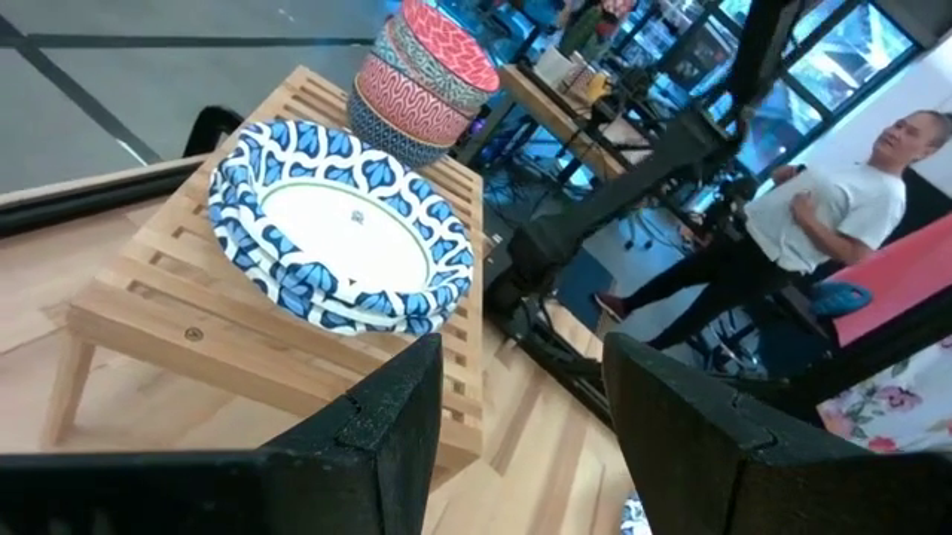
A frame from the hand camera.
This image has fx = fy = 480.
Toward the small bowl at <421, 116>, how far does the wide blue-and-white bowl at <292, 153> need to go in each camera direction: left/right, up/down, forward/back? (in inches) Right: 3.4 in, up: 2.3 in, forward: 3.7 in.
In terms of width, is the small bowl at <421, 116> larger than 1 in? Yes.
